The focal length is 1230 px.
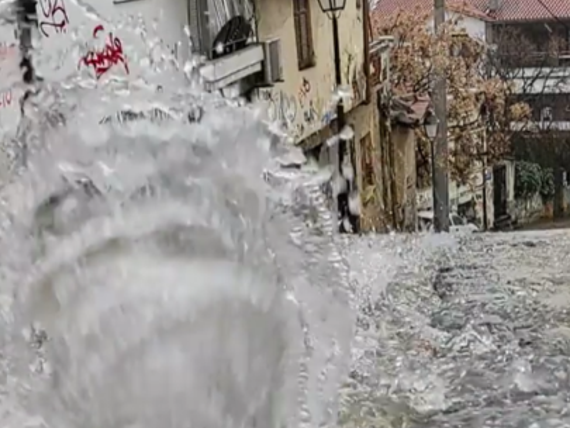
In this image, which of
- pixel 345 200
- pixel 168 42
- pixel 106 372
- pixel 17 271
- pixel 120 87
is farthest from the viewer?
pixel 345 200

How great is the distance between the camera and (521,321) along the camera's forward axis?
16.0 feet

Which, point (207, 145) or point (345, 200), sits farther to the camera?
point (345, 200)

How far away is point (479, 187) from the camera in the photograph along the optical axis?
37.5 meters

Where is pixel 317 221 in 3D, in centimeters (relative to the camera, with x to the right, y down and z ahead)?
(15, 4, 563)

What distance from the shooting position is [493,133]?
35672 mm

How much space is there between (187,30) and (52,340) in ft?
34.2

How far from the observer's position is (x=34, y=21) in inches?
369

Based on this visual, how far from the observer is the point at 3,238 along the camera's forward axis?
4.43m

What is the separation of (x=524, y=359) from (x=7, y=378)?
1.77m

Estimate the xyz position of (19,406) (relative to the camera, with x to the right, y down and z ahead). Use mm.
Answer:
(-845, 611, 3848)

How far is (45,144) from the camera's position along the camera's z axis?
16.1 feet

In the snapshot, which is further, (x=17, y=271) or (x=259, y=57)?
(x=259, y=57)

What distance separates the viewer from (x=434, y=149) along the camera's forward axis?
22.6 m

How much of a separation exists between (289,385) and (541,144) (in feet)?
127

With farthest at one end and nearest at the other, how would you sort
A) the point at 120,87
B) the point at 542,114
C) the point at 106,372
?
the point at 542,114 > the point at 120,87 > the point at 106,372

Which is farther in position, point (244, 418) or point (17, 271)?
point (17, 271)

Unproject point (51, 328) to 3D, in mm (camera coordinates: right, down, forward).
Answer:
(-718, 352, 3733)

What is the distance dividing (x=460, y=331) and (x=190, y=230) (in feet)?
4.65

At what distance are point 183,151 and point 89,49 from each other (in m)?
7.10

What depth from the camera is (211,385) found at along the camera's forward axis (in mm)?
3318

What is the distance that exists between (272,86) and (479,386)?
12452mm

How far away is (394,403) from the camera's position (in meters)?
3.92
